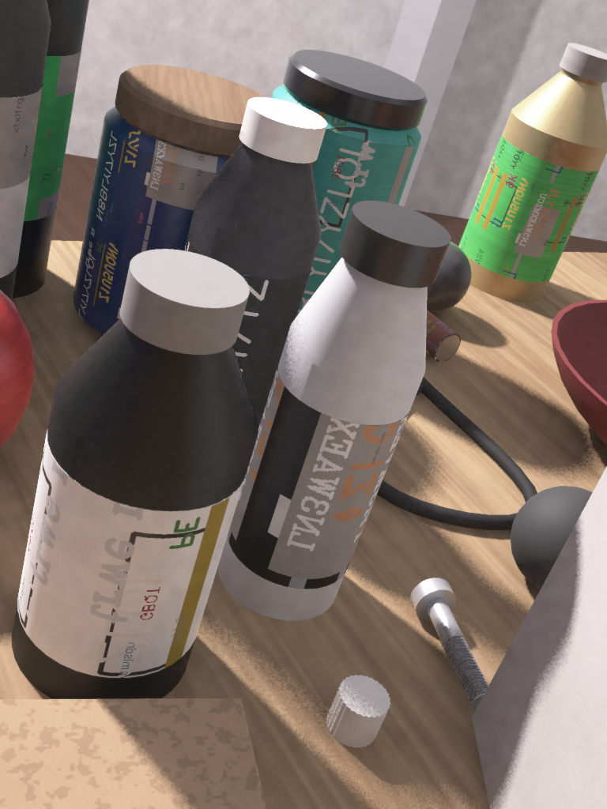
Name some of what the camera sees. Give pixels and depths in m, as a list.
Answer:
- bottle (334, 415): 0.297 m

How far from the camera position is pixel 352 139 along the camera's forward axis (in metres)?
0.459

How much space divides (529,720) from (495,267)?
1.305 ft

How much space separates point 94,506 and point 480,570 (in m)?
0.193

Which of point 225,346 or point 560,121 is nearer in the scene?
point 225,346

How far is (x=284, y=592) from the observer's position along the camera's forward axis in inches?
13.11

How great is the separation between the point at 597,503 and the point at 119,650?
0.137 meters

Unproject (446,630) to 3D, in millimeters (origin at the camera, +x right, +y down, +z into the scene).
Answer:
(49, 78, 343)

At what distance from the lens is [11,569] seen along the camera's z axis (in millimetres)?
325

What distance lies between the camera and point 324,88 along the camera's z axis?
45.4 centimetres

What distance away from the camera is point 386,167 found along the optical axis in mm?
473

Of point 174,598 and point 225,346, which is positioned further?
point 174,598

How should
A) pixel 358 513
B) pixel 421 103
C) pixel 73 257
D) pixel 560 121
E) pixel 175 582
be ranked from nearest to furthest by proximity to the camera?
pixel 175 582, pixel 358 513, pixel 421 103, pixel 73 257, pixel 560 121

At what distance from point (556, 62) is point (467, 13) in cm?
74.2

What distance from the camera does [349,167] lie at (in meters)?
0.466

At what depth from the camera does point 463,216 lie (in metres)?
3.729

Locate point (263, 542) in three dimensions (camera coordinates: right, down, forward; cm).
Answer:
(-1.3, 4.5, 32.6)

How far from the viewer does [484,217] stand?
2.072 ft
